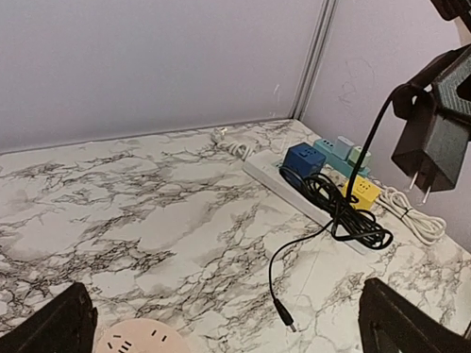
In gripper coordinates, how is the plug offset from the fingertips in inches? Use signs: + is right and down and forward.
(+4.1, -1.0, +2.4)
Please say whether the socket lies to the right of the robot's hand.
nope
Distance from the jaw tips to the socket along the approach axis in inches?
4.0
